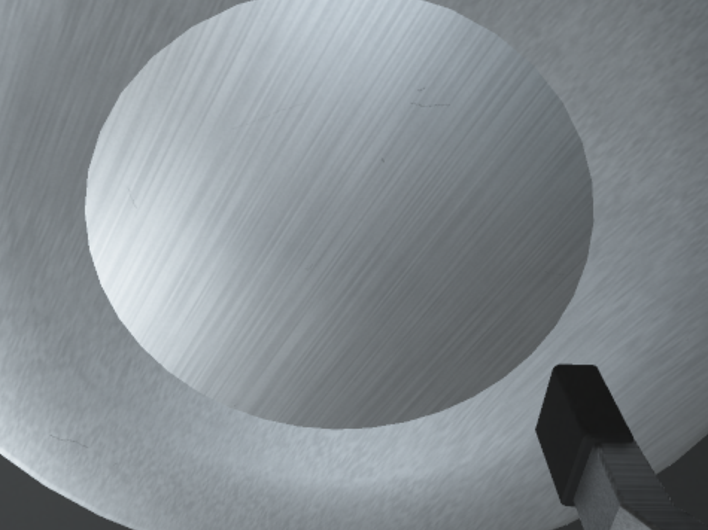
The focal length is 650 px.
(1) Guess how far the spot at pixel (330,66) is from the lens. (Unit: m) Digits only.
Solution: 0.154
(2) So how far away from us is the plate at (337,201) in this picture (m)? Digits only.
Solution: 0.174
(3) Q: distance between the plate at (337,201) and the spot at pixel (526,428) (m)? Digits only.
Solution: 0.101
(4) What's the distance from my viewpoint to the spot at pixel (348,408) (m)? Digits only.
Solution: 0.215
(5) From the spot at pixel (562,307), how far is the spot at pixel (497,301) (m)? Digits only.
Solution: 0.020
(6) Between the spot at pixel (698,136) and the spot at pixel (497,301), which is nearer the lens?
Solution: spot at pixel (698,136)
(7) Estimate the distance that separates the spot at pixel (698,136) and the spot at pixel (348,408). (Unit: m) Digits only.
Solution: 0.129
